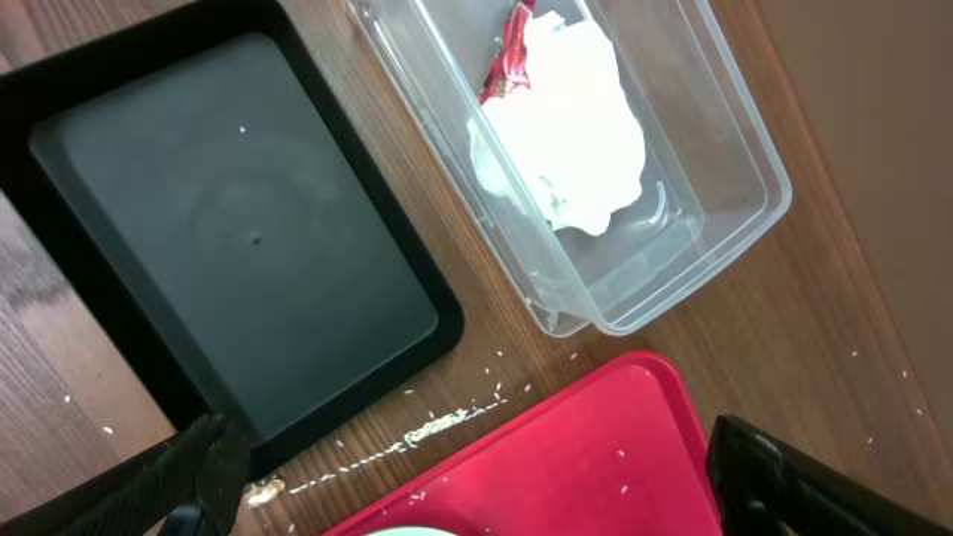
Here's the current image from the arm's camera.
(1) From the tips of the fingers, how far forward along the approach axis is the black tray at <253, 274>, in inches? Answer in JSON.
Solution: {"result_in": 8.8}
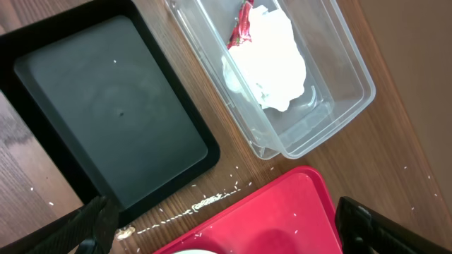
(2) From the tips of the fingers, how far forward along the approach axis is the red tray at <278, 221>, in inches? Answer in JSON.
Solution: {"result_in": 8.6}
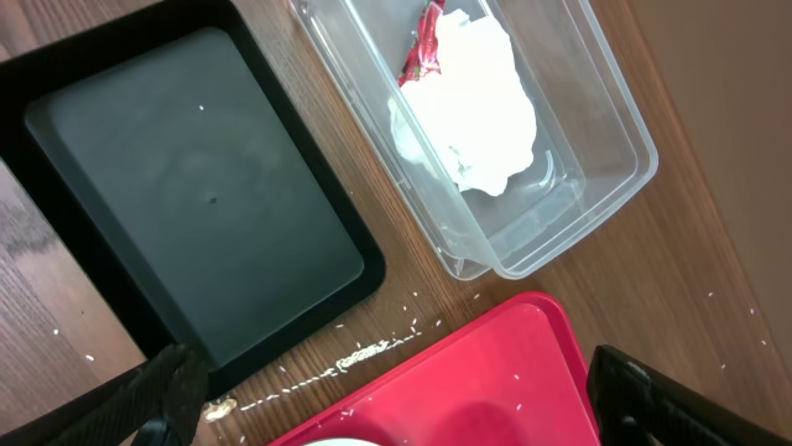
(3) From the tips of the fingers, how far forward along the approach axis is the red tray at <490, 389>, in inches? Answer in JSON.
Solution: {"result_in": 8.6}
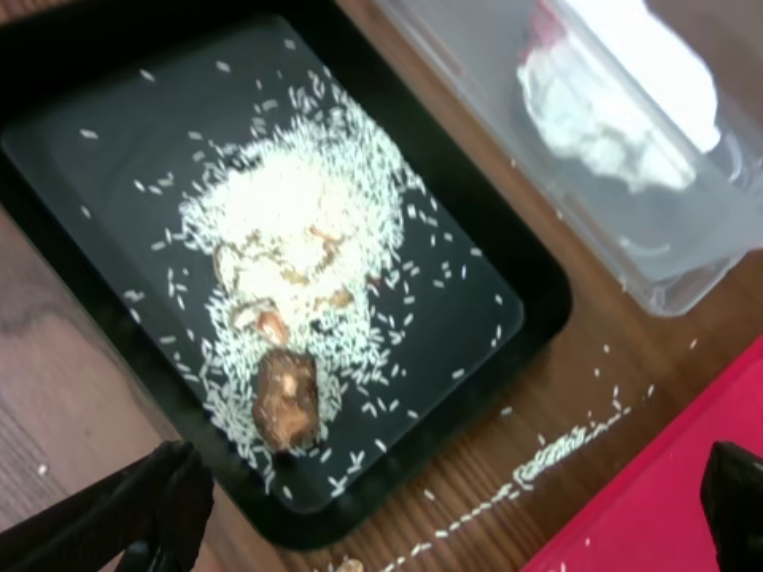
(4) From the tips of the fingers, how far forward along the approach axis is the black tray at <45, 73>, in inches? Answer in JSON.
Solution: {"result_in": 7.9}
